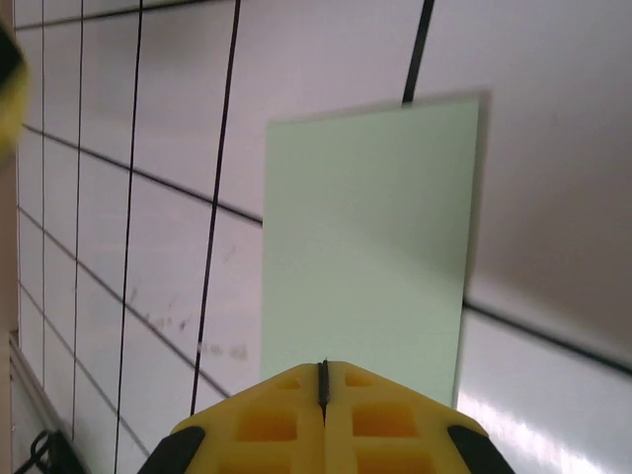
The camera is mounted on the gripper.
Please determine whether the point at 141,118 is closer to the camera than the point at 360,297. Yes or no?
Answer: no
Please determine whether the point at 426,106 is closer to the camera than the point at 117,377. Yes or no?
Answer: yes
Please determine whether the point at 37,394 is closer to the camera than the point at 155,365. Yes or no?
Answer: no
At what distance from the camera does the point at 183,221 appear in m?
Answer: 0.227 meters
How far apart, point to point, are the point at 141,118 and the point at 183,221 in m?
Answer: 0.081 meters
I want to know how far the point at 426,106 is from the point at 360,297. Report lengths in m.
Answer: 0.071 meters
